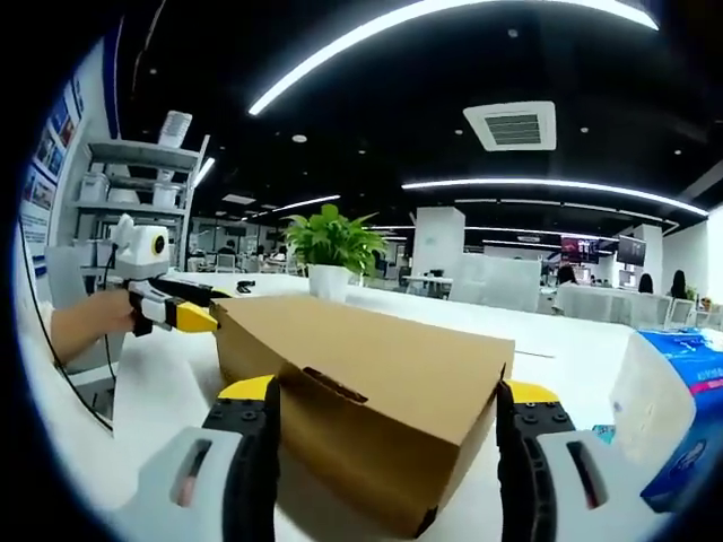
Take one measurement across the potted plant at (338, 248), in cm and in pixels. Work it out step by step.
Actual size ~ 27.6 cm
Endpoints: (305, 264), (376, 232)
Apparent size = sqrt((376 - 305)**2 + (264 - 232)**2) = 78 px
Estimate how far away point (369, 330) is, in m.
0.187
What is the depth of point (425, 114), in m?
2.230
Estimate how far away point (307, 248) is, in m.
0.800
